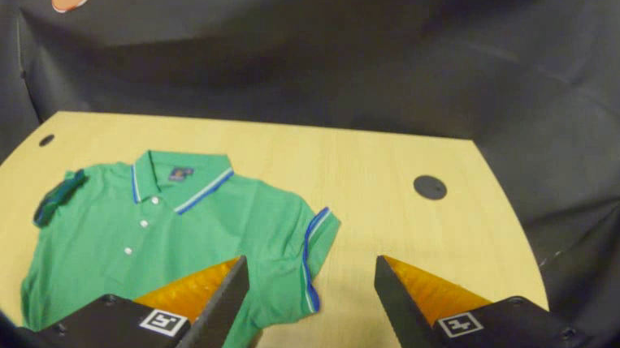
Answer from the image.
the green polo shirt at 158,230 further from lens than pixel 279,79 No
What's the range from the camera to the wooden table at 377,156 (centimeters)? 41.3 cm
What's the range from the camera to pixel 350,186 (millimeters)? 365 mm
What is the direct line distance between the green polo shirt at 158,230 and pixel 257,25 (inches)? 14.9 in
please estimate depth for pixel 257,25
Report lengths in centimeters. 35.0 cm
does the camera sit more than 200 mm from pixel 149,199 Yes
